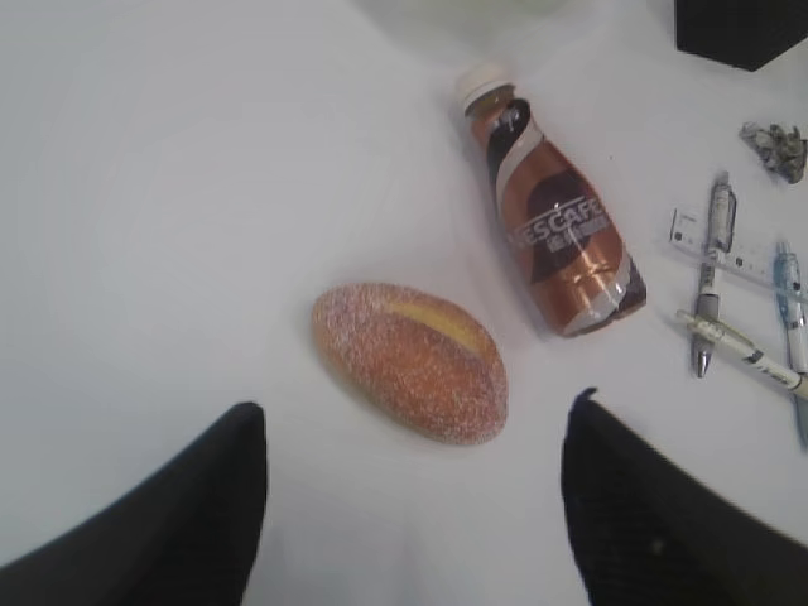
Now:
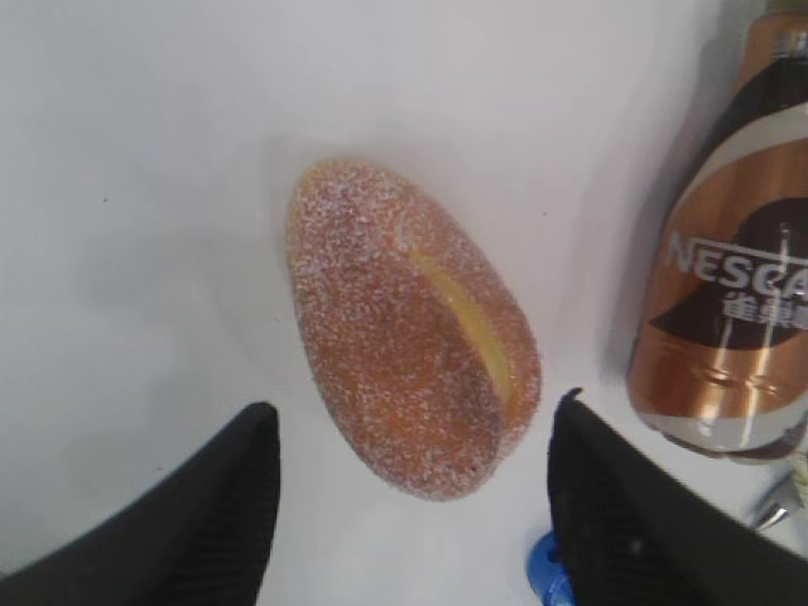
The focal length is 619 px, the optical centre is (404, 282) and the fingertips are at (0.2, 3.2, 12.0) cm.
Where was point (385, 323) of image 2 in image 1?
[391, 339]
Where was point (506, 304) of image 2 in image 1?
[442, 301]
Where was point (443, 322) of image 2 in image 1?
[418, 324]
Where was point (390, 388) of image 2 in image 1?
[413, 367]
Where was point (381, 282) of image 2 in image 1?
[378, 323]
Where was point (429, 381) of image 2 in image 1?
[429, 353]
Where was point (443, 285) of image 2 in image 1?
[407, 309]
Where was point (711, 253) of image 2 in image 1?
[526, 230]
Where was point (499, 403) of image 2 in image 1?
[472, 351]
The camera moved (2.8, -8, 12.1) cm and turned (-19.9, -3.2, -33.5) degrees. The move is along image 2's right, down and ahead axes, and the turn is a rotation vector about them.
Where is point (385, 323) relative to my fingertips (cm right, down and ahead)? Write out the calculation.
Same point in image 1: (391, 339)
Lens distortion: small
Without the rotation = (391, 339) rotated by (19.9, 3.2, 33.5) degrees = (457, 126)
Shift in y = 126 − 323 = -197 px
Pixels from centre = 126 − 282 = -156 px
Depth = (focal length × move down − pixels from centre × move ahead) ÷ shift = (619 × (-8) − (-156) × 12.1) ÷ (-197) = (-4952 − (-1887.6)) ÷ (-197) = -3064.4 ÷ (-197) = 15.6 cm
Right of the camera = (x − centre x) × depth ÷ focal length = (385 − 404) × 15.6 ÷ 619 = -0.5 cm
Down from the camera = (y − centre y) × depth ÷ focal length = (323 − 282) × 15.6 ÷ 619 = 1.0 cm
Offset = (right, down, depth) − fingertips = (-0.5, 1.0, 15.6) − (0.2, 3.2, 12.0) = (-0.7, -2.2, 3.6) cm
Between the fingers? no
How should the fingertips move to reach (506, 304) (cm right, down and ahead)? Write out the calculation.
Same point in image 1: (442, 301)
Lens distortion: small
Without the rotation = (442, 301) rotated by (19.9, 3.2, 33.5) degrees = (524, 121)
Shift in y = 121 − 304 = -183 px
Pixels from centre = 121 − 282 = -161 px
Depth = (focal length × move down − pixels from centre × move ahead) ÷ shift = (619 × (-8) − (-161) × 12.1) ÷ (-183) = (-4952 − (-1948.1)) ÷ (-183) = -3003.9 ÷ (-183) = 16.4 cm
Right of the camera = (x − centre x) × depth ÷ focal length = (506 − 404) × 16.4 ÷ 619 = 2.7 cm
Down from the camera = (y − centre y) × depth ÷ focal length = (304 − 282) × 16.4 ÷ 619 = 0.6 cm
Offset = (right, down, depth) − fingertips = (2.7, 0.6, 16.4) − (0.2, 3.2, 12.0) = (2.5, -2.6, 4.4) cm
Between the fingers? no
